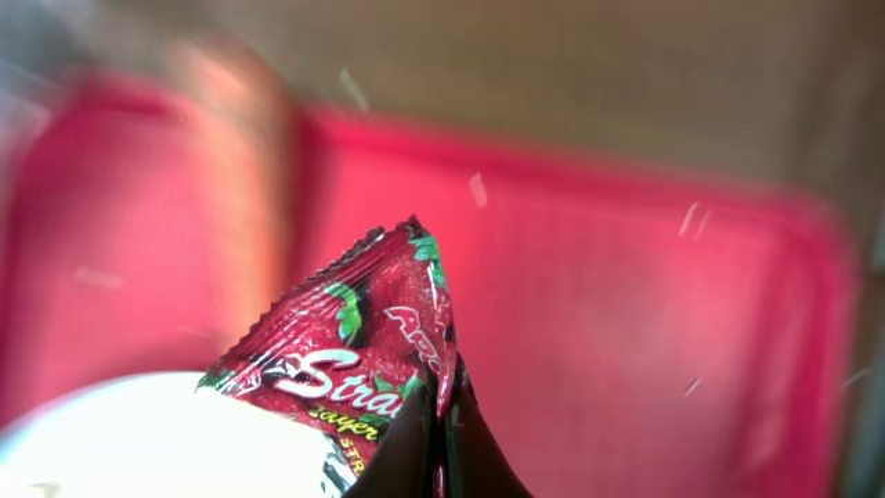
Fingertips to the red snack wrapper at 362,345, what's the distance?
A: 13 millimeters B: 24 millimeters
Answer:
B
